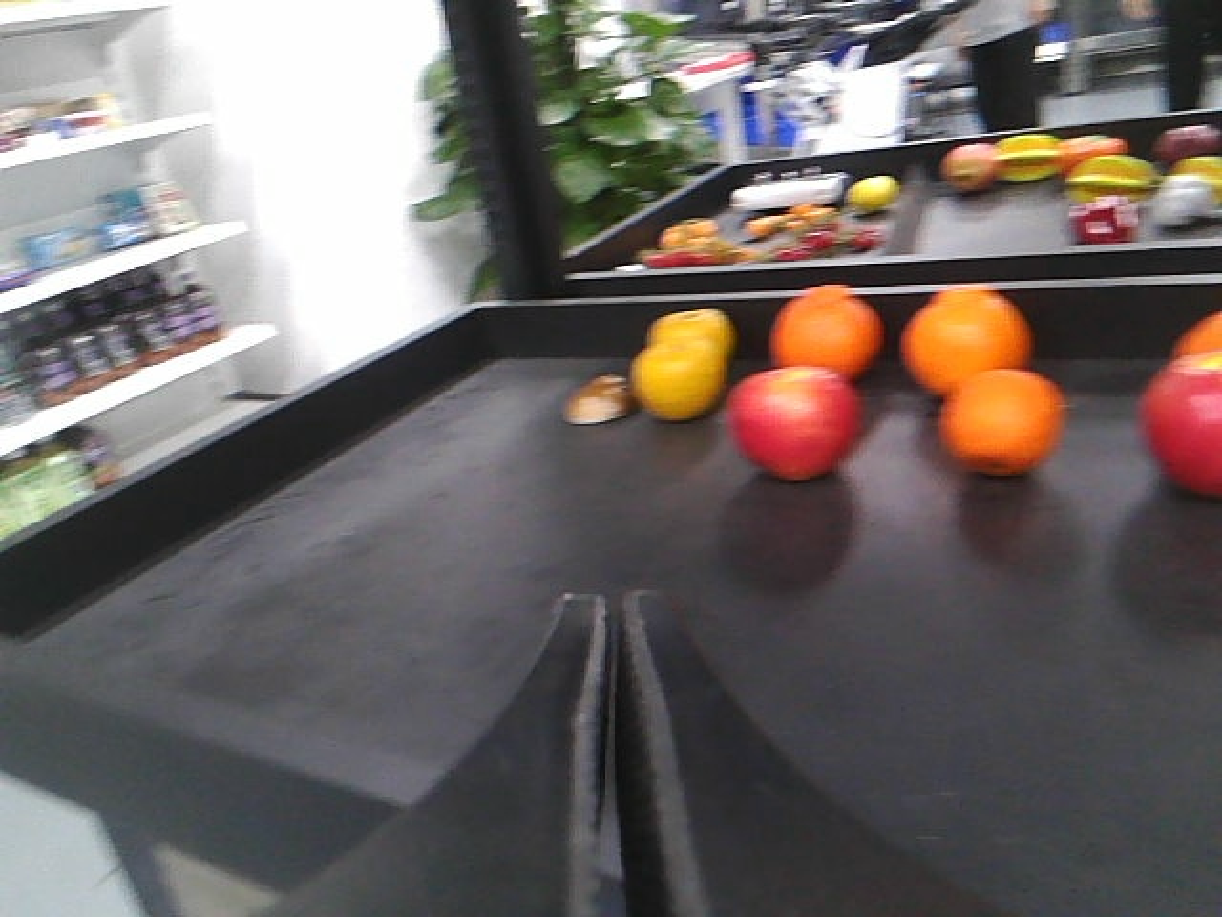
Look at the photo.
What gripper opening do I need for the plain maroon apple located at (795, 415)? (in centimetres) A rough figure will do.
About 10 centimeters.

What's the actual width across the yellow round fruit located at (676, 373)? (in centimetres) A rough figure will do.
About 9 centimeters.

Give me the range from the camera to the dark red apple located at (969, 167). (in centimetres) A rough figure will do.
About 149 centimeters.

Of the plain maroon apple located at (795, 415) and the yellow round fruit located at (676, 373), which one is farther from the camera?
The yellow round fruit.

